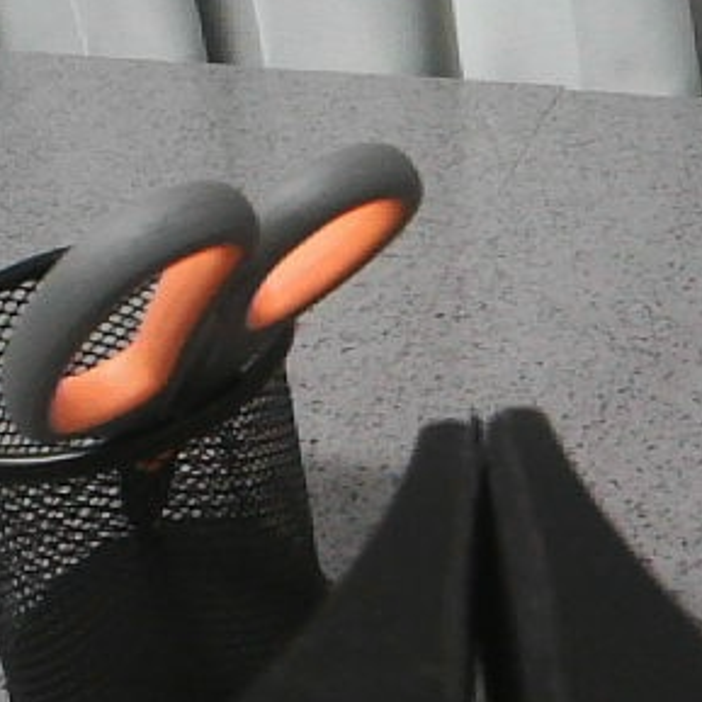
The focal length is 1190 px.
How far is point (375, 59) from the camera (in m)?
0.65
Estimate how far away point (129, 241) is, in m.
0.17
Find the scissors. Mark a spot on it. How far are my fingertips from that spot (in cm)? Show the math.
Where the fingertips would meet: at (494, 504), depth ≈ 11.7 cm
Scissors: at (239, 268), depth ≈ 19.7 cm
Forward = object depth − fingertip depth = 19.7 − 11.7 = 8.0 cm
Right of the fingertips ≈ -4.2 cm
Down from the fingertips ≈ -1.7 cm
Straight-line distance = √(forward² + right² + down²) = √(8.0² + (-4.2)² + (-1.7)²) = 9.2 cm
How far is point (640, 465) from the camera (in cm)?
36.1
